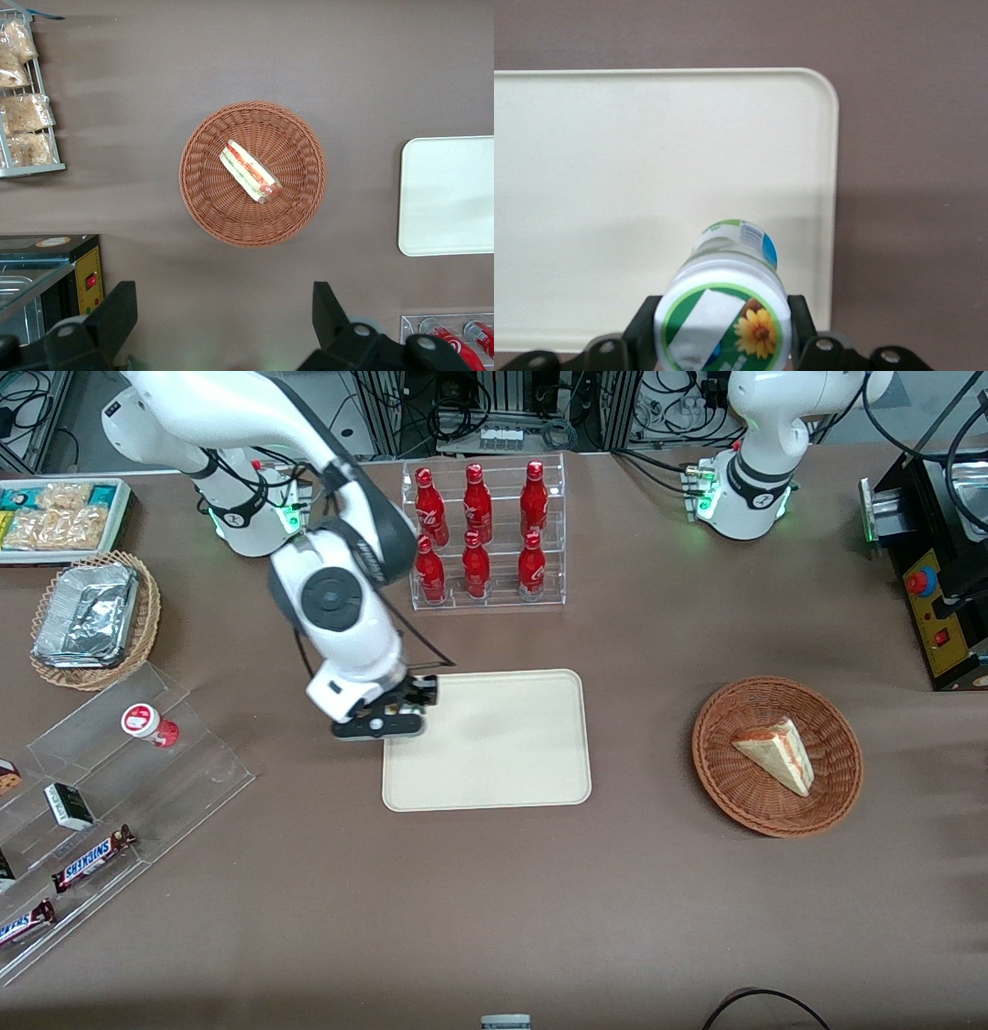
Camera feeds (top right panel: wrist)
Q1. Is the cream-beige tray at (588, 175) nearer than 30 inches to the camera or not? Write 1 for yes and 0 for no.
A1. 1

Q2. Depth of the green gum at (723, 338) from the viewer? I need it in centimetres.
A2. Around 13.6 centimetres.

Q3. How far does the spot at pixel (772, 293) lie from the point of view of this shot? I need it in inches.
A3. Roughly 5.3 inches from the viewpoint.

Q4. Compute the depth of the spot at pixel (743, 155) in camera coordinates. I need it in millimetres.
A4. It's roughly 322 millimetres from the lens.

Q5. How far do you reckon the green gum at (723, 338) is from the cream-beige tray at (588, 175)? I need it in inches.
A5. My estimate is 9.8 inches.

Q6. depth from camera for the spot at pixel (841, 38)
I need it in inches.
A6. It's about 12.0 inches away.

